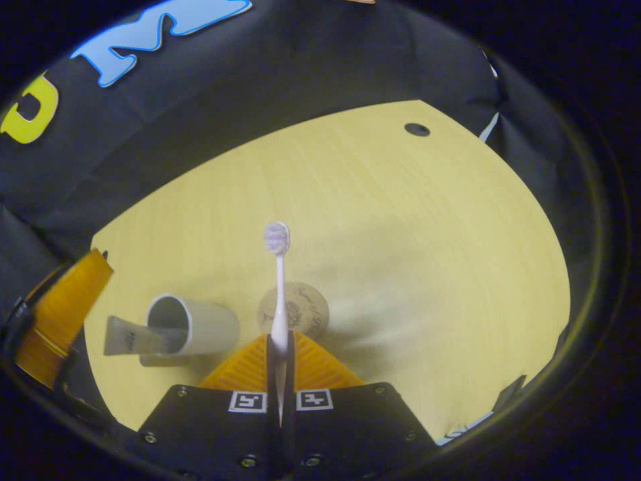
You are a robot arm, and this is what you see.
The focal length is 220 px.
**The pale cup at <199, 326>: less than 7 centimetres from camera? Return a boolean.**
false

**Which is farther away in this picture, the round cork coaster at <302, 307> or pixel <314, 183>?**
pixel <314, 183>

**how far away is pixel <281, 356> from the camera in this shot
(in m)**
0.111

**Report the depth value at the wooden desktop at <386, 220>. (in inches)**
11.9

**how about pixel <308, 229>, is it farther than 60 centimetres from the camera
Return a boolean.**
false

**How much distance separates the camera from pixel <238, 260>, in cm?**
32.2

